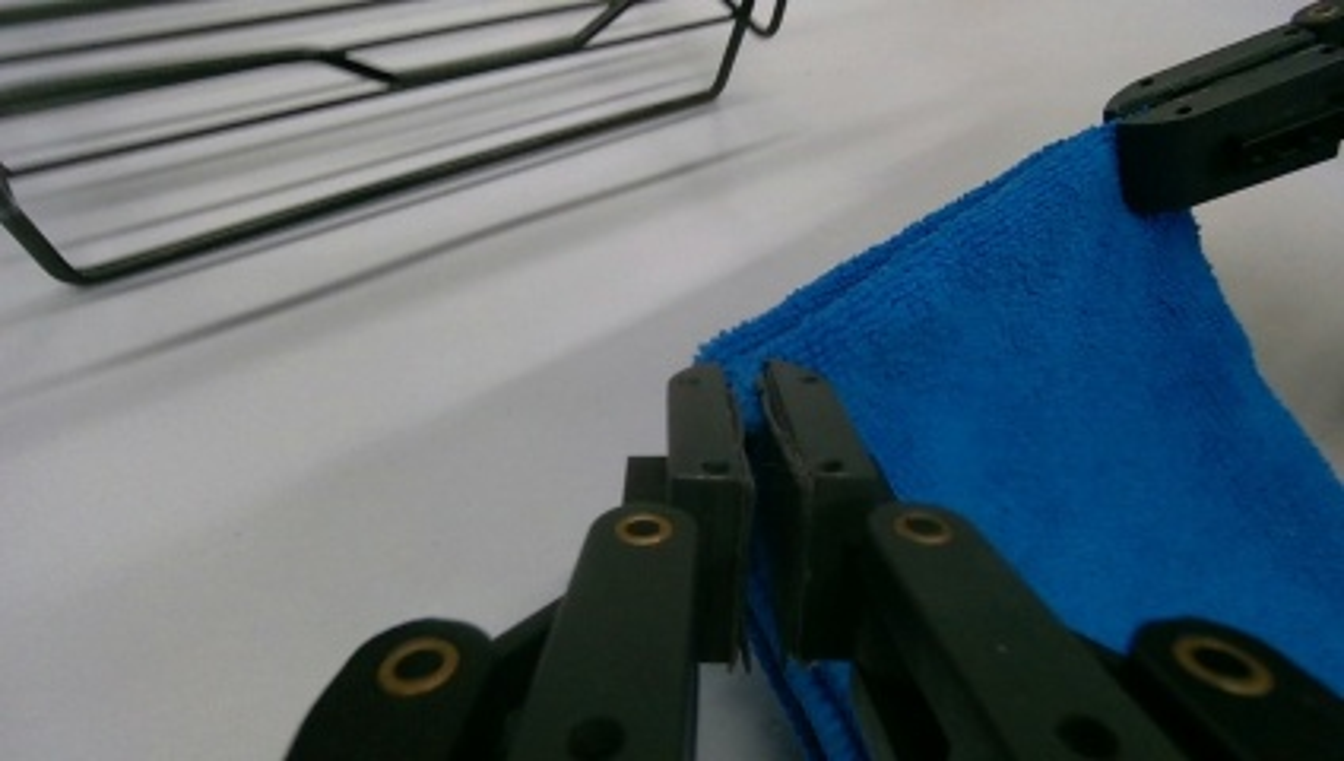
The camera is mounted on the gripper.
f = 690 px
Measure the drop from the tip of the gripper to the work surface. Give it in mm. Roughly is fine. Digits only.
49
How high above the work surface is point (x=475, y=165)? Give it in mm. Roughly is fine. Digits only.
0
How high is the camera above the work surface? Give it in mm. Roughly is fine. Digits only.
142
